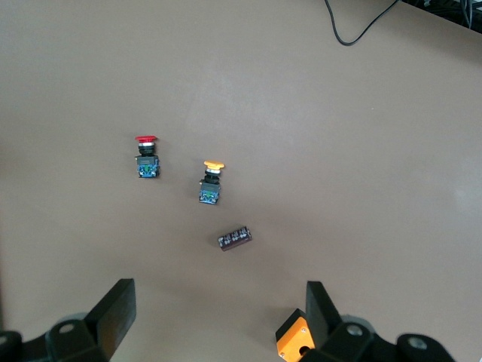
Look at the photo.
Question: Which way is the blue terminal block at (209, 190) from the gripper, left or right?
Answer: left

Question: Tell me how far into the scene the blue terminal block at (209, 190) sits, measured from the camera. (Unit: mm) Digits only.
Answer: 553

